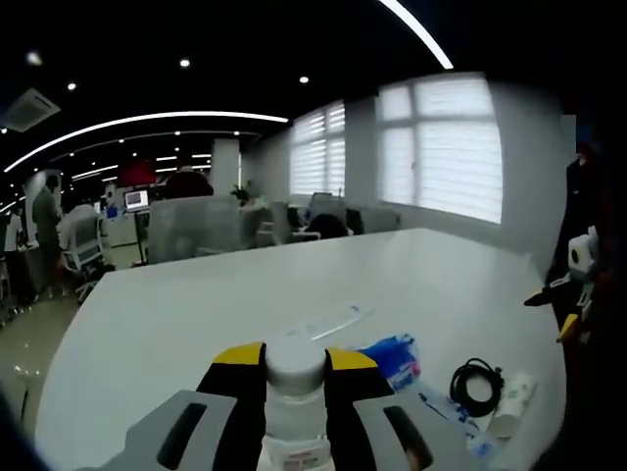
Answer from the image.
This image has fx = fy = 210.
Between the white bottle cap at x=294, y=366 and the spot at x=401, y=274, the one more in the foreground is the white bottle cap at x=294, y=366.
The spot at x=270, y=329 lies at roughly thirty-nine centimetres from the camera.
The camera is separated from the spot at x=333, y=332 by thirty-eight centimetres.
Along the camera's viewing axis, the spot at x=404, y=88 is two hundred seven centimetres out.
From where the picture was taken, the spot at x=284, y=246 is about ninety-six centimetres away.
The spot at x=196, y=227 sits ninety-one centimetres from the camera.
